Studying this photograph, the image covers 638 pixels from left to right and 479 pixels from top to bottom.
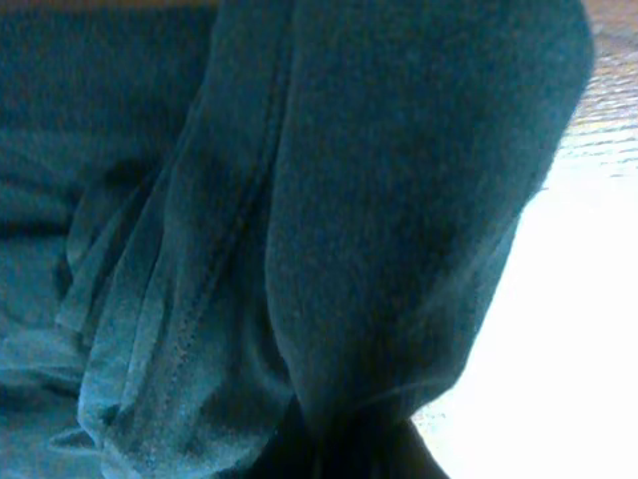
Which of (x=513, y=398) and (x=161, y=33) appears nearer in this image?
(x=161, y=33)

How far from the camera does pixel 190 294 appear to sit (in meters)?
0.143

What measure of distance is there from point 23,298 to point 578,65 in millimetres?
199

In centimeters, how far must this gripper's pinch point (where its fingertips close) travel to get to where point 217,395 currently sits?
7.4

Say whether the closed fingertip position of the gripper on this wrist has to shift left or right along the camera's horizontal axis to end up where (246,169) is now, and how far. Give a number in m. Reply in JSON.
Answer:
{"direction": "left", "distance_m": 0.027}

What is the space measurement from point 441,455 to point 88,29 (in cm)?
19.2

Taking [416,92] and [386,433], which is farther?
[416,92]

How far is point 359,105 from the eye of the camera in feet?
0.394

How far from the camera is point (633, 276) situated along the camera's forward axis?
0.132m

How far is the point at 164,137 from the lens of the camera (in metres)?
0.138

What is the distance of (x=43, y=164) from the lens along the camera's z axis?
5.66 inches

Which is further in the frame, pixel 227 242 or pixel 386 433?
pixel 227 242

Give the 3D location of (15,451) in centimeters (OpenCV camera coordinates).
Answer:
(-13.4, 9.4, 19.8)

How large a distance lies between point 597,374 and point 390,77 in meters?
0.125

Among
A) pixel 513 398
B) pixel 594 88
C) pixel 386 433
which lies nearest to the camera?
pixel 386 433

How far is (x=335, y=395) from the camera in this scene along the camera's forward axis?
0.089m

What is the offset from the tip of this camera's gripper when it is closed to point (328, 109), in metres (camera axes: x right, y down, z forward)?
(-0.002, -0.071, 0.025)

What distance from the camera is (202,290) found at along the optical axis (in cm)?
14.1

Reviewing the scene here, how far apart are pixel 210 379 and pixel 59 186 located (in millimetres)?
82

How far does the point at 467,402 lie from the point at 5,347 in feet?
0.586

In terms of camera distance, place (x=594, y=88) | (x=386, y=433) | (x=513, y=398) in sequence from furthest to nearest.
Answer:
(x=513, y=398) → (x=594, y=88) → (x=386, y=433)

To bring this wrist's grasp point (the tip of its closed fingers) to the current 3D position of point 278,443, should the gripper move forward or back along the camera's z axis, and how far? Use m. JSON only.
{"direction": "back", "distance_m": 0.032}

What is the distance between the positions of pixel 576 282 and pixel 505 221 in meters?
0.032

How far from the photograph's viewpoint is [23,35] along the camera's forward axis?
0.131m

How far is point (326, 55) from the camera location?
0.117 m

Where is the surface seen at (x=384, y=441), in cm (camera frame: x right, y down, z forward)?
(1.0, 2.9, 6.3)

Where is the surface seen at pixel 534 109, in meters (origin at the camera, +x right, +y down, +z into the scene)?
(0.063, -0.038, 0.121)
